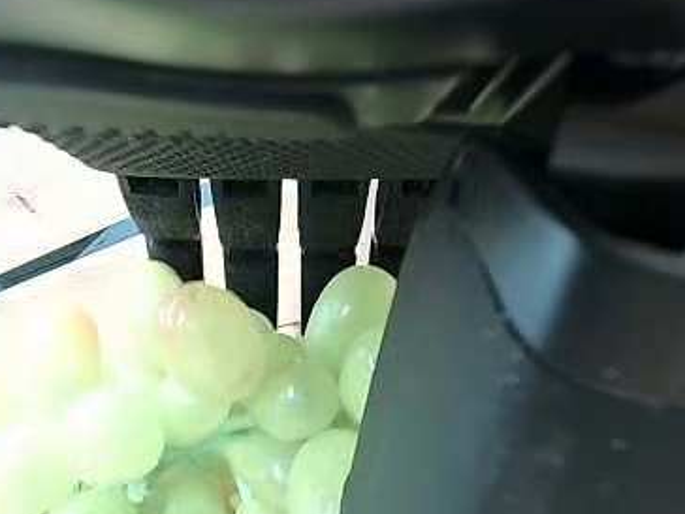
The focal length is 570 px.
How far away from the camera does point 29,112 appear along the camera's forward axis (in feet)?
0.211

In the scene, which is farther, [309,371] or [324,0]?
[309,371]

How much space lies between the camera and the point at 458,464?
6.4cm

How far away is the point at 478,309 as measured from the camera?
0.204 ft

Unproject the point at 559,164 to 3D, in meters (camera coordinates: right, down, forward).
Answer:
(0.021, -0.009, 0.062)

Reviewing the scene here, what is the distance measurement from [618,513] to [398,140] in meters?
0.048

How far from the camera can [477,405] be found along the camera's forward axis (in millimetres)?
61

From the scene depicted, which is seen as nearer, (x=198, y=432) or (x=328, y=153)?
(x=328, y=153)

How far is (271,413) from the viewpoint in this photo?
112 millimetres

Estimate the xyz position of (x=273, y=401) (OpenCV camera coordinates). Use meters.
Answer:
(-0.013, 0.029, 0.113)

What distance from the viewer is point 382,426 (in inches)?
2.98

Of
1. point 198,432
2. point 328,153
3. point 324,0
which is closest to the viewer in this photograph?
point 324,0

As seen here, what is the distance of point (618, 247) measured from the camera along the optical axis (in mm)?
55

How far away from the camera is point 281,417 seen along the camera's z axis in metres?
0.112

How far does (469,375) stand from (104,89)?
0.048 metres

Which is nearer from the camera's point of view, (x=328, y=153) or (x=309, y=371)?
(x=328, y=153)

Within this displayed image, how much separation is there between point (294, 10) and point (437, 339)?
0.036 meters

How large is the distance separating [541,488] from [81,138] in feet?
0.223

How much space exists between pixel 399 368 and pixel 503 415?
0.017 metres

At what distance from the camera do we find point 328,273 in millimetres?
130

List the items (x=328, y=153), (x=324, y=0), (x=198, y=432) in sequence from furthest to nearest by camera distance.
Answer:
(x=198, y=432) > (x=328, y=153) > (x=324, y=0)

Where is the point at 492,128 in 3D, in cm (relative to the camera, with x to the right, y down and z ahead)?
(1.6, -1.3, 6.7)

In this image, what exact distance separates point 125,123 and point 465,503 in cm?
5.8
